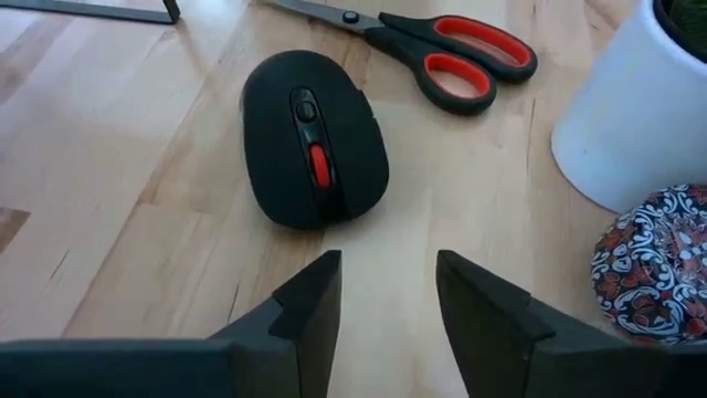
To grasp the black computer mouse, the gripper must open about 5.9 cm.
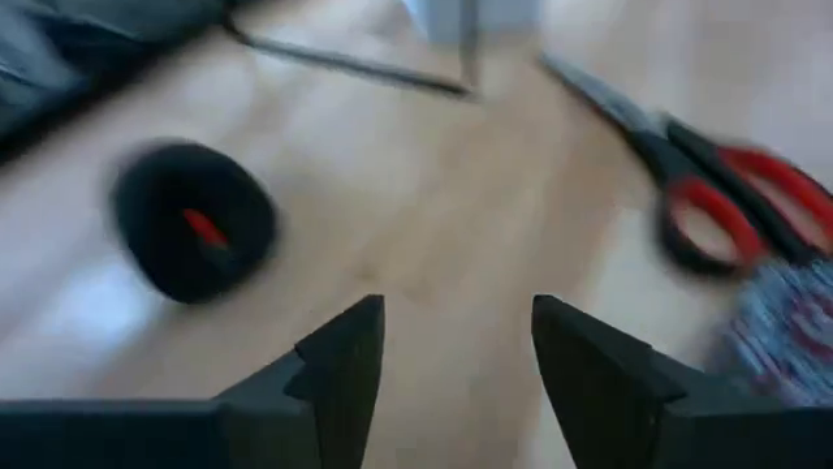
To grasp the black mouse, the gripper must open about 5.9 cm.
